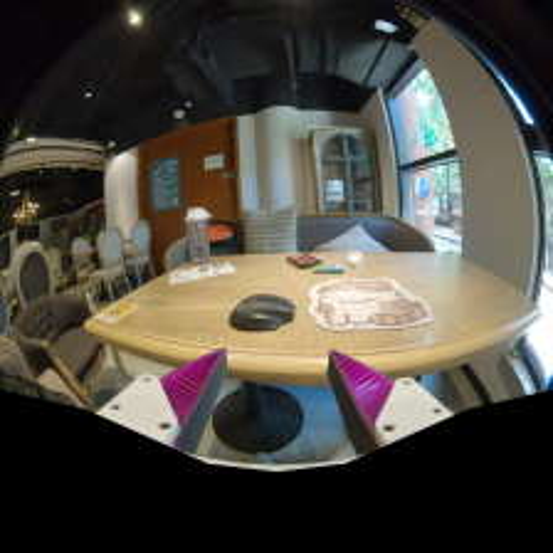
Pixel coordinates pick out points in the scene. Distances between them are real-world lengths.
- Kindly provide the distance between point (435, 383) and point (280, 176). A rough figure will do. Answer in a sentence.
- The distance is about 110 inches.
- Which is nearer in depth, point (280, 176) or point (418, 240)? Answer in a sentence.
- Point (418, 240) is in front.
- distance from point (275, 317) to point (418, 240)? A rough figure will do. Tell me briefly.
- About 56 inches apart.
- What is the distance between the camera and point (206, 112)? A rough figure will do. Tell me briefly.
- 91 inches, roughly.
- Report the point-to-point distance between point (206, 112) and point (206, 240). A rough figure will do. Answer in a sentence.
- I'd say 109 inches.
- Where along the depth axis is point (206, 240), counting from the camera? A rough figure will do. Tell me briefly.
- Roughly 32 inches.
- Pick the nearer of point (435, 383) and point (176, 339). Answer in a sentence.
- Point (176, 339) is closest.
